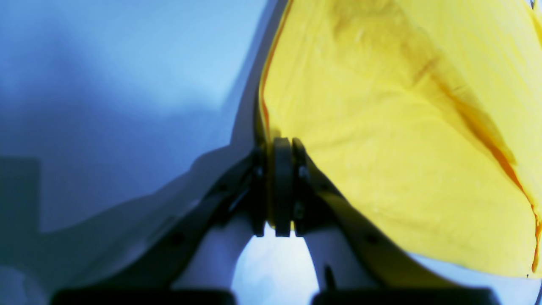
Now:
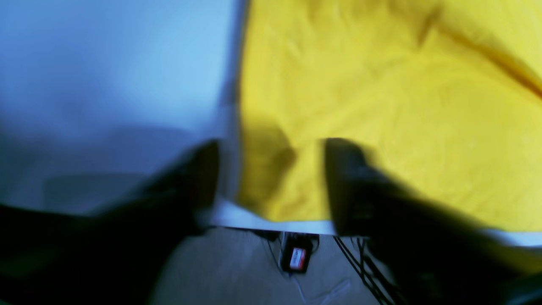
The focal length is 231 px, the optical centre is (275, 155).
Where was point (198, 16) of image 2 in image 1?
out of view
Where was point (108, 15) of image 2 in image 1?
out of view
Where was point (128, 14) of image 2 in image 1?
out of view
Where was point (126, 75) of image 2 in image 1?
out of view
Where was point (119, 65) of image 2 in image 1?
out of view
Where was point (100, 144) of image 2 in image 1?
out of view
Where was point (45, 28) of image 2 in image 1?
out of view
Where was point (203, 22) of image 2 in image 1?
out of view
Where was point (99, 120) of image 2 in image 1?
out of view
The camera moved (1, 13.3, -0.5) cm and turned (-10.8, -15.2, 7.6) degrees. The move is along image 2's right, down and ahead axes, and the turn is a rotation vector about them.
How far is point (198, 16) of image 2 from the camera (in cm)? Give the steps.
Same point in image 1: out of view, so can't triangulate
Depth by eye ~ 12.4 cm
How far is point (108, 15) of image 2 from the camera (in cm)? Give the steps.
Same point in image 1: out of view, so can't triangulate
Depth by eye ~ 11.8 cm
